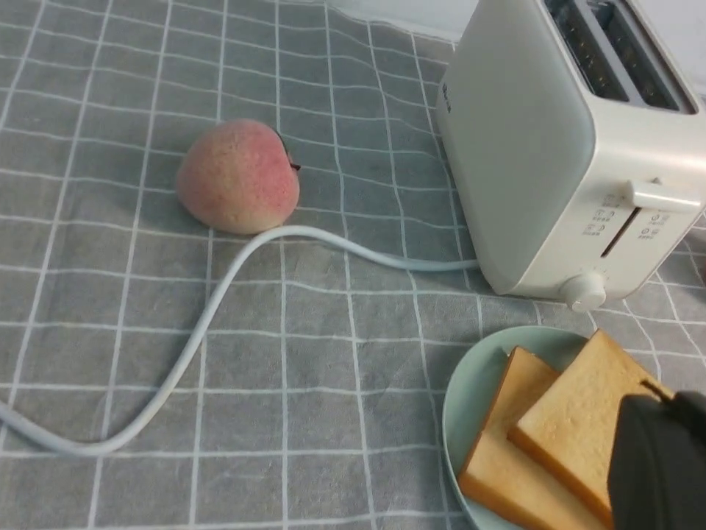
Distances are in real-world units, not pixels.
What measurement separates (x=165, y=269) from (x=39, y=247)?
0.072 meters

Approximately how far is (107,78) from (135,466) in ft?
1.018

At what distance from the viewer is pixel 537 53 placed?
17.08 inches

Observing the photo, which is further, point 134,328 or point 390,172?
point 390,172

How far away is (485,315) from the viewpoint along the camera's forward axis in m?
0.468

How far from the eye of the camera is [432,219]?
1.731ft

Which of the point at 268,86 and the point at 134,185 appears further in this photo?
the point at 268,86

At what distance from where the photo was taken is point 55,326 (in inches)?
15.33

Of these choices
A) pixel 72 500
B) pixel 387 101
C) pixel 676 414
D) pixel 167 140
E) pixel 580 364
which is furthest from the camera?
pixel 387 101

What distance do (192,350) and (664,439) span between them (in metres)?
0.341

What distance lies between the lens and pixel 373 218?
508 millimetres

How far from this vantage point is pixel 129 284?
0.420 metres

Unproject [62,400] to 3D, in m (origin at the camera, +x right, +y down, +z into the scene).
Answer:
(-0.153, 0.071, 0.365)

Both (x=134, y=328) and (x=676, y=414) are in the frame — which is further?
(x=134, y=328)

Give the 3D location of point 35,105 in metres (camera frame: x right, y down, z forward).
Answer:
(-0.221, -0.111, 0.486)

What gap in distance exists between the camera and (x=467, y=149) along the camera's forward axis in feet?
1.657

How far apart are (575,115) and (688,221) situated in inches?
4.47

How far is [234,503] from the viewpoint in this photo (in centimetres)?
36.0

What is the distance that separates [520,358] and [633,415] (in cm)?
33.2

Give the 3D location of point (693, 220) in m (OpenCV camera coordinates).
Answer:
(0.225, -0.029, 0.425)

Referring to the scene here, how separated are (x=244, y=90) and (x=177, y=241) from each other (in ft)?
0.587

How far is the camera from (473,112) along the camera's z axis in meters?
0.501

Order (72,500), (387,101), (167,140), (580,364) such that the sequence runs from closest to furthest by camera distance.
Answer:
(72,500)
(580,364)
(167,140)
(387,101)
